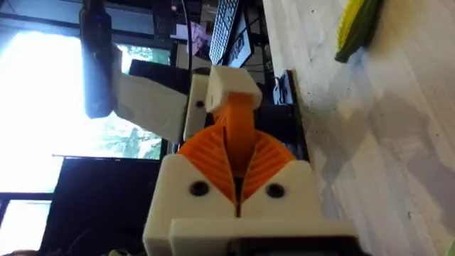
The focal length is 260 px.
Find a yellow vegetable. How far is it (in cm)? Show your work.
Pixel: (358, 25)
Edge pixels: (340, 24), (368, 33)
Apparent span = √((368 − 340)² + (33 − 24)²) = 29 px
Real span ≈ 3.2 cm
Depth = focal length × real span ÷ apparent span = 260 × 3.2 ÷ 29 = 28.7 cm
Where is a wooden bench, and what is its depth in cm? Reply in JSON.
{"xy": [398, 142], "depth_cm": 24.2}
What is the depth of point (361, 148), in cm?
28.9
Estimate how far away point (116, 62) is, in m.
0.295
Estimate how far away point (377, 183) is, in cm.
26.2
